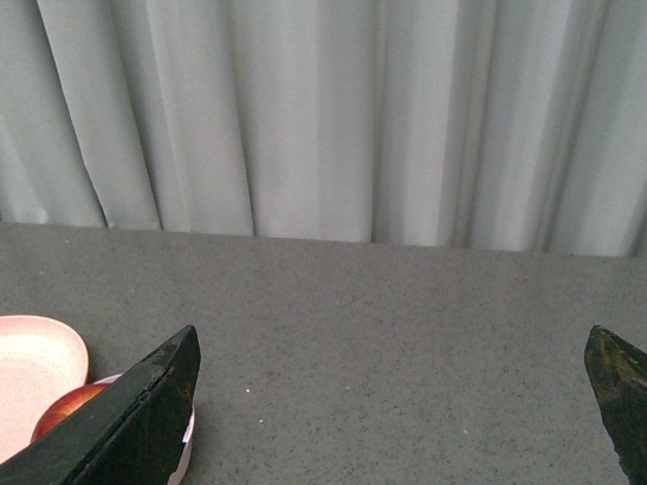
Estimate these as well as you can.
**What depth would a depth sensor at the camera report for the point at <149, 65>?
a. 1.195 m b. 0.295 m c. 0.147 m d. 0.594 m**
d

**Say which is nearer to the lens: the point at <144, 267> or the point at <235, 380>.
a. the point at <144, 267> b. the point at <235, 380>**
b

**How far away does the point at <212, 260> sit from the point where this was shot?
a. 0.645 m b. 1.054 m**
a

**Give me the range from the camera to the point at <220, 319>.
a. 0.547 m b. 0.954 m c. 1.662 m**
a

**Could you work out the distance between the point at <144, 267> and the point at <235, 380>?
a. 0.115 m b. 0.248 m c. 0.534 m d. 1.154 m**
b

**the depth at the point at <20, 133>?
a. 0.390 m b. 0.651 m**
b

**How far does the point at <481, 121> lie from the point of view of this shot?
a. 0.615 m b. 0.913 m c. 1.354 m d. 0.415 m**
a

